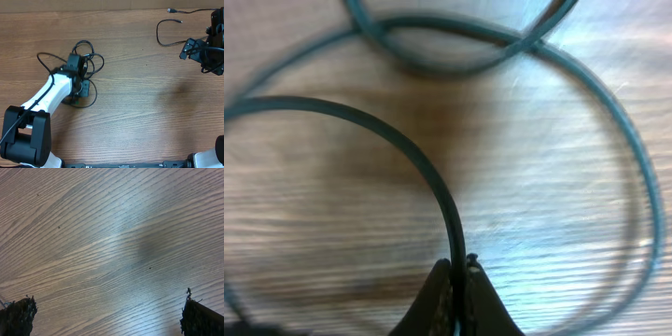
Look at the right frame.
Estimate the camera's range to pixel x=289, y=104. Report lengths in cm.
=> Looks like 11.6 centimeters.
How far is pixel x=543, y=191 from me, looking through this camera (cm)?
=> It's roughly 12.0 centimeters from the lens.
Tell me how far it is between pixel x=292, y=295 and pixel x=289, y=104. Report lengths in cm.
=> Somewhere around 8.6 centimeters.
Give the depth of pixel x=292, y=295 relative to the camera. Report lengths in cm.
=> It's about 14.1 centimeters away.
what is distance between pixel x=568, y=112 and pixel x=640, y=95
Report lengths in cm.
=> Roughly 2.7 centimeters in a straight line.
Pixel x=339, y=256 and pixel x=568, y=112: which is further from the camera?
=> The farther one is pixel x=339, y=256.
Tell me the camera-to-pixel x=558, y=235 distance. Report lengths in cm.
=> The camera is 12.5 centimeters from pixel x=558, y=235.
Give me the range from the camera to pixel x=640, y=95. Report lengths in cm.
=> It's roughly 10.7 centimeters from the lens.
